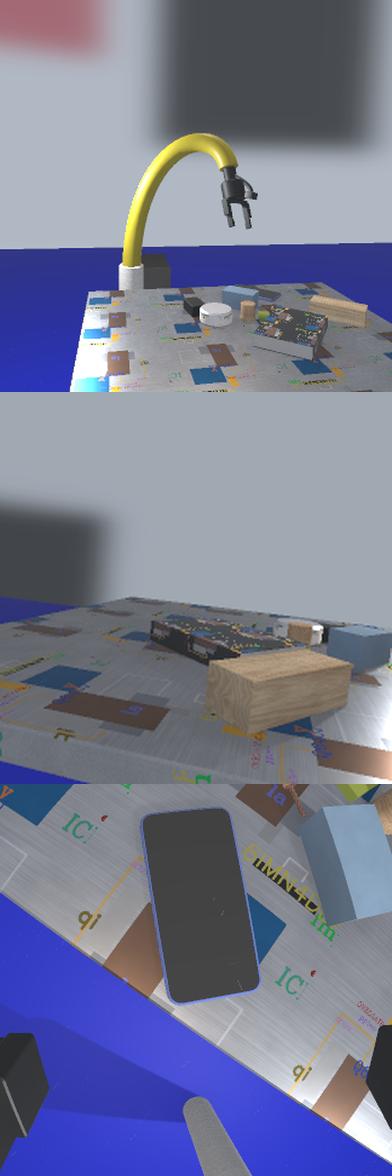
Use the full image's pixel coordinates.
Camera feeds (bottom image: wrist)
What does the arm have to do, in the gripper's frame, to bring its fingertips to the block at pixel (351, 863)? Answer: 11.3 cm right, 3.7 cm up, 19.9 cm forward
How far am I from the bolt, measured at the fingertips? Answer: about 28.6 cm
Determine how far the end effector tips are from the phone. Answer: about 20.6 cm
